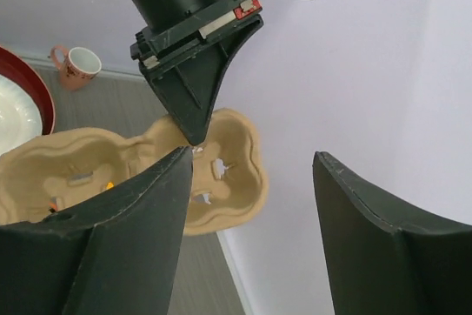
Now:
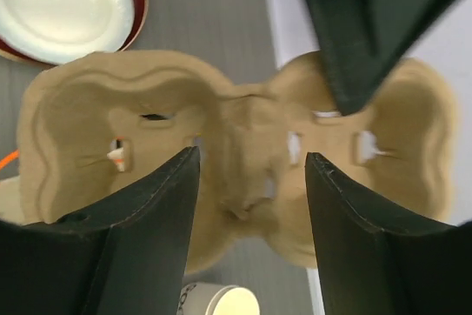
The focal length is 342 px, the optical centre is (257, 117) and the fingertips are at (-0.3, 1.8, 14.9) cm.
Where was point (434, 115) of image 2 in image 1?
[245, 135]
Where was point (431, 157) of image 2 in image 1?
[252, 156]
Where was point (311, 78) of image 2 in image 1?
[170, 127]
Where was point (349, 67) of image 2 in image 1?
[187, 116]
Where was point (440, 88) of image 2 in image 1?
[243, 119]
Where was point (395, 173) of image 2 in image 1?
[237, 175]
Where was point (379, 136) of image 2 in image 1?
[224, 158]
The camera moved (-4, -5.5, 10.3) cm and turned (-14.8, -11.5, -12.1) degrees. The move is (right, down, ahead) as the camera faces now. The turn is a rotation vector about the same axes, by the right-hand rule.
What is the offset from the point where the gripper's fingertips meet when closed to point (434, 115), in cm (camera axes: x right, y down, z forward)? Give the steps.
Same point in image 1: (245, 135)
Lens distortion: small
Corrected for the turn = (245, 135) rotated by (14.8, 11.5, 12.1) degrees = (320, 50)
Shift in x = 320 - 434 = -114 px
Pixels from centre = 320 - 257 = 63 px
Depth = (focal length * move right - pixels from centre * move ahead) / shift = (342 * (-4) - 63 * 10.3) / (-114) = (-1368 - 648.9) / (-114) = -2016.9 / (-114) = 17.7 cm
Right of the camera = (x - centre x) * depth / focal length = (434 - 257) * 17.7 / 342 = 9.2 cm
Down from the camera = (y - centre y) * depth / focal length = (115 - 117) * 17.7 / 342 = -0.1 cm
Offset = (right, down, depth) - fingertips = (9.2, -0.1, 17.7) - (-0.3, 1.8, 14.9) = (9.5, -1.9, 2.8) cm
Between the fingers? no
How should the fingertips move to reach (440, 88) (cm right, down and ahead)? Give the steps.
Same point in image 1: (243, 119)
Lens distortion: small
Corrected for the turn = (243, 119) rotated by (14.8, 11.5, 12.1) degrees = (322, 33)
Shift in x = 322 - 440 = -118 px
Pixels from centre = 322 - 257 = 65 px
Depth = (focal length * move right - pixels from centre * move ahead) / shift = (342 * (-4) - 65 * 10.3) / (-118) = (-1368 - 669.5) / (-118) = -2037.5 / (-118) = 17.3 cm
Right of the camera = (x - centre x) * depth / focal length = (440 - 257) * 17.3 / 342 = 9.3 cm
Down from the camera = (y - centre y) * depth / focal length = (88 - 117) * 17.3 / 342 = -1.5 cm
Offset = (right, down, depth) - fingertips = (9.3, -1.5, 17.3) - (-0.3, 1.8, 14.9) = (9.6, -3.3, 2.4) cm
Between the fingers? no
